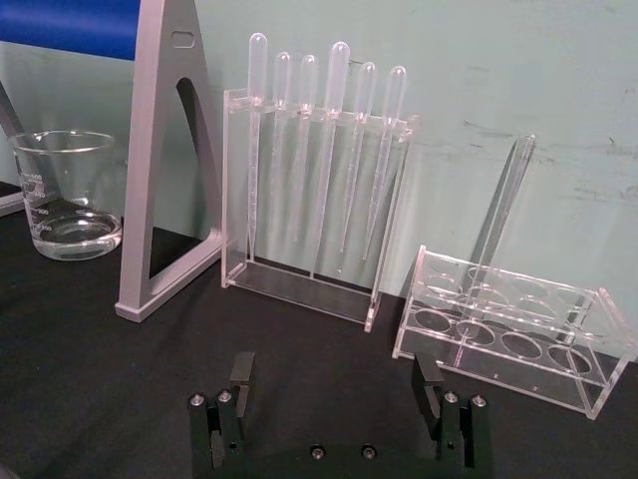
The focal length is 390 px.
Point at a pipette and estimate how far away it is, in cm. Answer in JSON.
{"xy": [395, 89], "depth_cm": 33.6}
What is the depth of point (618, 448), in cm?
27.3
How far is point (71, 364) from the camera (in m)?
0.284
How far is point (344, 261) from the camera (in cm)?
42.3
